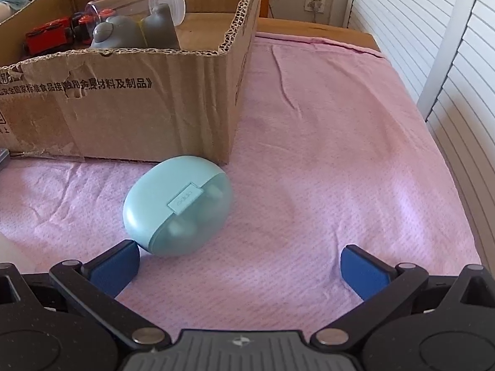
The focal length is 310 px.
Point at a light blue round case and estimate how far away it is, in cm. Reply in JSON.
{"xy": [178, 204], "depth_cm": 14.5}
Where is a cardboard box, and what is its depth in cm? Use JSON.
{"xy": [131, 104], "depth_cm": 15.0}
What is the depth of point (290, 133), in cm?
21.2
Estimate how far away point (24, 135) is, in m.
0.17
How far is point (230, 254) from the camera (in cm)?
15.2
